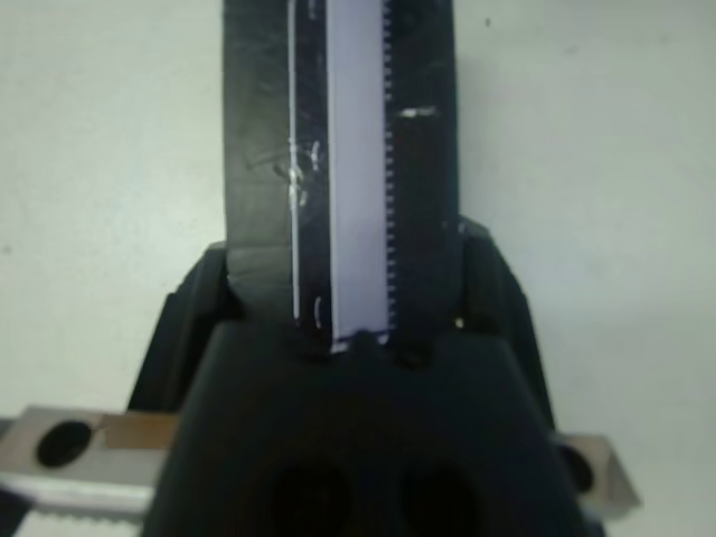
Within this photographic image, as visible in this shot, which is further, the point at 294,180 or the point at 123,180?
the point at 123,180

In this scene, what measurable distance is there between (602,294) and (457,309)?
68 mm

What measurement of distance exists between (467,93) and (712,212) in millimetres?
94

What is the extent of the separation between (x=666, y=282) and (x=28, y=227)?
23.8 centimetres

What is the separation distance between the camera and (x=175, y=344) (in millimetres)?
69

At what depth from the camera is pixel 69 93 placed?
131 millimetres

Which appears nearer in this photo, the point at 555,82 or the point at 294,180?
the point at 294,180

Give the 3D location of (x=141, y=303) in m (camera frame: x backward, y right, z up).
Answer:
(-0.125, -0.074, -0.013)

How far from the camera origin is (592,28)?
0.379 feet

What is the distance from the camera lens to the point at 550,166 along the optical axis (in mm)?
115

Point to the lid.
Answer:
(335, 168)

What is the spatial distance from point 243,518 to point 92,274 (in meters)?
0.125

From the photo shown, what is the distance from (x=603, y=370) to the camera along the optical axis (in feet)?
0.367

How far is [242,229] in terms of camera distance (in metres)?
0.082

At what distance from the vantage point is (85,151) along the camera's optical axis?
0.129 meters

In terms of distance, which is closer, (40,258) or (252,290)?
(252,290)

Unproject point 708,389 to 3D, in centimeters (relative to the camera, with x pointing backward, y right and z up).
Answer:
(-10.9, 12.8, -4.2)

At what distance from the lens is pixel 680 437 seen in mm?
110
